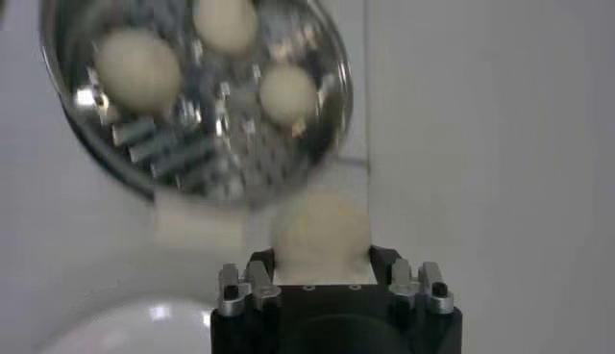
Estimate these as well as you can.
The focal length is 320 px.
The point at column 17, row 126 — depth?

39.4 cm.

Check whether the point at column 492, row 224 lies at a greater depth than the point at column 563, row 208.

Yes.

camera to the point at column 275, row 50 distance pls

40.5 cm.

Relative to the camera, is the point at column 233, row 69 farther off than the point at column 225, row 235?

Yes.

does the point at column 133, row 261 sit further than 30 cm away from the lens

Yes.

